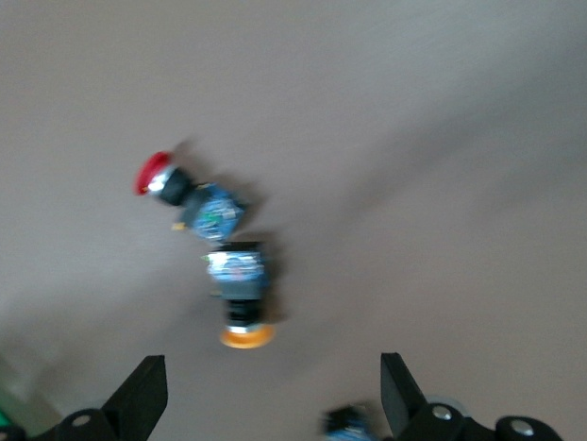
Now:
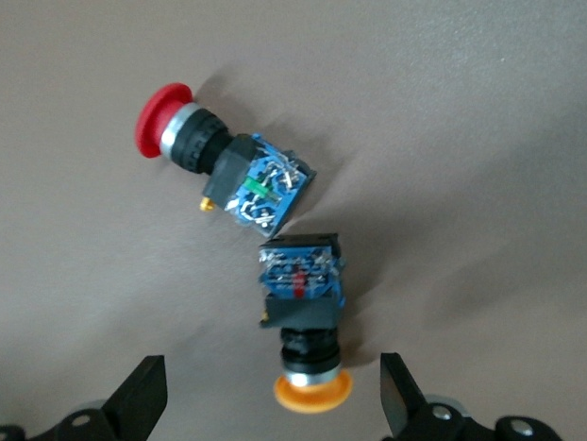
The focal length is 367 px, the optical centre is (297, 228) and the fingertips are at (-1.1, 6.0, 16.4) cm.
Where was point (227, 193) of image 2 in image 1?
[193, 220]
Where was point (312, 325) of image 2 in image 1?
[248, 297]
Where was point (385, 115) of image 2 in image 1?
[291, 171]
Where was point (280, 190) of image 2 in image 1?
[228, 219]
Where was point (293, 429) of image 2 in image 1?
[235, 357]
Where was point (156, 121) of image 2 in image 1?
[149, 176]
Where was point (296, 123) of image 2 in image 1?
[236, 173]
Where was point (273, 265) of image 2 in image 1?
[221, 263]
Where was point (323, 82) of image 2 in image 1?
[252, 150]
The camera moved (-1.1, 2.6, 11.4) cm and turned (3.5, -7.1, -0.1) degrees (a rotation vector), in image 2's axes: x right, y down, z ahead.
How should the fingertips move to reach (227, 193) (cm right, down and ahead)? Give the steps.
Match in image 1: (193, 220)
Lens distortion: small
With the camera's turn undone = (193, 220) rotated by (-3.5, 7.1, 0.1) degrees = (241, 242)
Disparity in y = 242 - 193 = 49 px
Pixels from centre = 242 - 228 = 14 px
Depth = (focal length * move down - pixels from centre * move ahead) / disparity = (367 * 2.6 - 14 * 11.4) / 49 = (954.2 - 159.6) / 49 = 794.6 / 49 = 16.2 cm
Right of the camera = (x - centre x) * depth / focal length = (227 - 297) * 16.2 / 367 = -3.1 cm
Down from the camera = (y - centre y) * depth / focal length = (193 - 228) * 16.2 / 367 = -1.5 cm
From the fingertips = (right, down, depth) - fingertips = (-3.1, -1.5, 16.2) - (-1.1, 6.0, 16.4) = (-2.0, -7.5, -0.2) cm
Would closing now pinch that exact spot? no
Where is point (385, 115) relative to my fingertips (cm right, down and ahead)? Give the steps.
Match in image 1: (291, 171)
Lens distortion: small
With the camera's turn undone = (291, 171) rotated by (-3.5, 7.1, 0.1) degrees = (337, 194)
Disparity in y = 194 - 115 = 79 px
Pixels from centre = 194 - 228 = -34 px
Depth = (focal length * move down - pixels from centre * move ahead) / disparity = (367 * 2.6 - (-34) * 11.4) / 79 = (954.2 - (-387.6)) / 79 = 1341.8 / 79 = 17.0 cm
Right of the camera = (x - centre x) * depth / focal length = (385 - 297) * 17.0 / 367 = 4.1 cm
Down from the camera = (y - centre y) * depth / focal length = (115 - 228) * 17.0 / 367 = -5.2 cm
From the fingertips = (right, down, depth) - fingertips = (4.1, -5.2, 17.0) - (-1.1, 6.0, 16.4) = (5.2, -11.2, 0.6) cm
Would closing now pinch that exact spot? no
